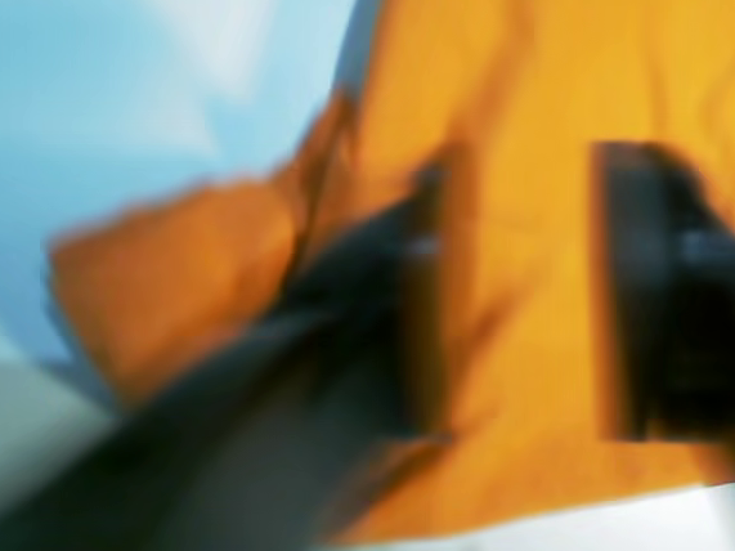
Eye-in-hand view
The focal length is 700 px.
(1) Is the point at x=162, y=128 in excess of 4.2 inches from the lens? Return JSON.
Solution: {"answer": true}
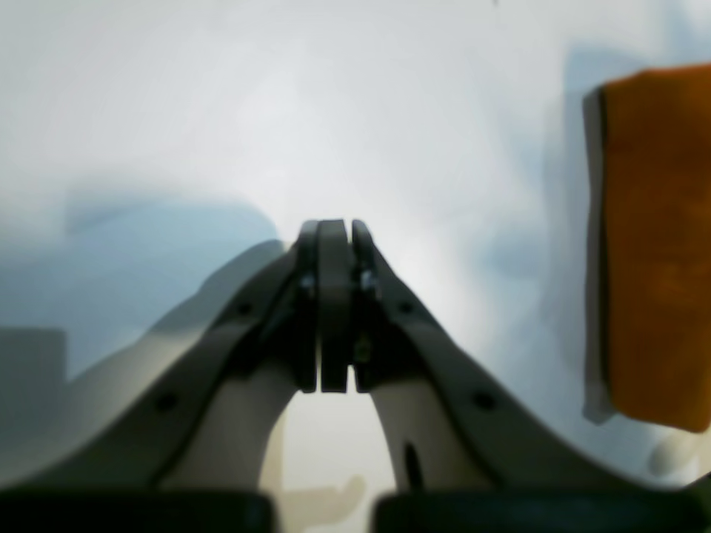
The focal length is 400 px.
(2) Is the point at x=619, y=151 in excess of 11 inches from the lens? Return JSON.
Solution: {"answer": false}
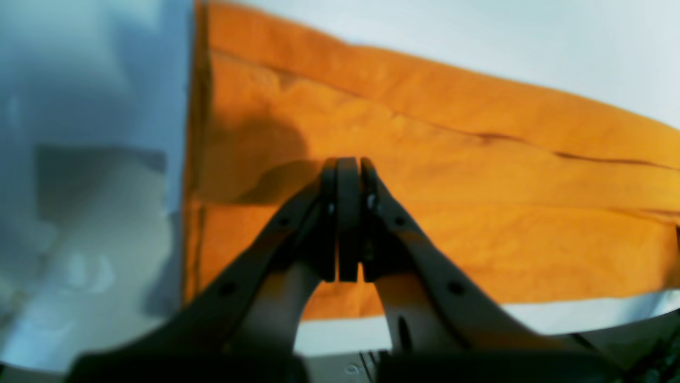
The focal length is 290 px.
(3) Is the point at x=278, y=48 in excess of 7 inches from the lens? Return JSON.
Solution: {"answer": false}
